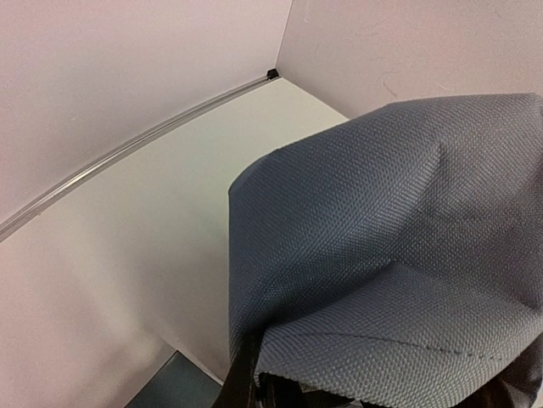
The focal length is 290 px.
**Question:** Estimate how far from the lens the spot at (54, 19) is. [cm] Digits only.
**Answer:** 25.0

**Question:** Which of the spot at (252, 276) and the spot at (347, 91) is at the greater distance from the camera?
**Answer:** spot at (347, 91)

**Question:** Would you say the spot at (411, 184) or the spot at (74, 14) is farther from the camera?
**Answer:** spot at (74, 14)

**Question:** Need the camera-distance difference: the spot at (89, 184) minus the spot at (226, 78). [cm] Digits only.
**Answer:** -20.1

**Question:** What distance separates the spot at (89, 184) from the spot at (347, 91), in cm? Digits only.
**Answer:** 58.8

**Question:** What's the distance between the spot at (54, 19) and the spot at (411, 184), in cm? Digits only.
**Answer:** 41.9

